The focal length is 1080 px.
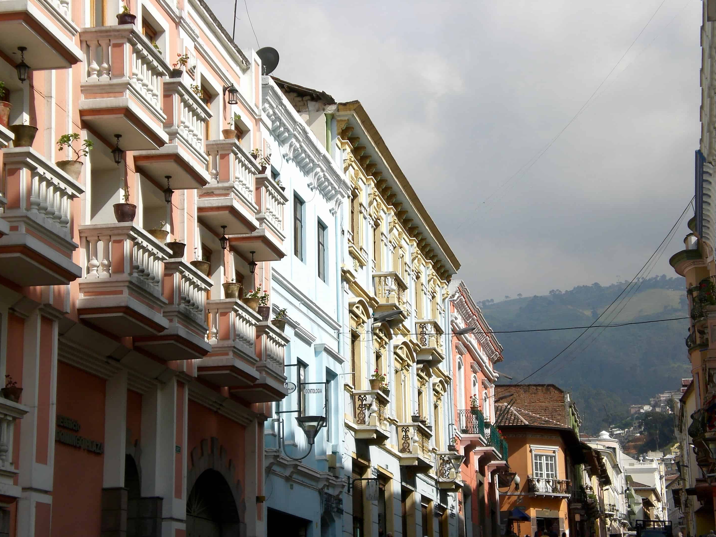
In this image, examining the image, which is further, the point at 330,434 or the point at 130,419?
the point at 330,434

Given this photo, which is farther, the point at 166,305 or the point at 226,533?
the point at 226,533

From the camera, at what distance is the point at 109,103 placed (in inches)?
579

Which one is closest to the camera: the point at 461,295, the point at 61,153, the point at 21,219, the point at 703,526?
the point at 21,219

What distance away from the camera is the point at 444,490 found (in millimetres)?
40305

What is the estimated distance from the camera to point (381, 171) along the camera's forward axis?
33.6 m

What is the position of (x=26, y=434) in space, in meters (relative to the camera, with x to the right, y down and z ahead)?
(-3.87, 1.94, 12.57)

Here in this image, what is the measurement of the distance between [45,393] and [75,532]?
2167mm

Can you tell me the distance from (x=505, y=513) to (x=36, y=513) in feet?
152

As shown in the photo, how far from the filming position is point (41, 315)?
1321cm

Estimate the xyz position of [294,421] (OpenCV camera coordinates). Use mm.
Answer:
(-1403, 3395, 24006)

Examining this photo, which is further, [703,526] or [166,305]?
[703,526]

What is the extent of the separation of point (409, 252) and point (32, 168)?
89.9ft

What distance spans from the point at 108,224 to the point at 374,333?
18.1m

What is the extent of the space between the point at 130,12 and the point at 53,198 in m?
5.10

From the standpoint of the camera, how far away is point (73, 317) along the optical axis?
14.1 m

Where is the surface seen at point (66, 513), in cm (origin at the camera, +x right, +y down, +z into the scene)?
(-376, 316, 1391)

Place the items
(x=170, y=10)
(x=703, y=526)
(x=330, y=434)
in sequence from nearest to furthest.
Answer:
(x=170, y=10), (x=330, y=434), (x=703, y=526)

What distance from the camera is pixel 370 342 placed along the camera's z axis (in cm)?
3160

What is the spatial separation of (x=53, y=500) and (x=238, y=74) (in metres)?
11.0

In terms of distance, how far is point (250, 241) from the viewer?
2045cm

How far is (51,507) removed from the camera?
1324cm

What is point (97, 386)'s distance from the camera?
15232 mm
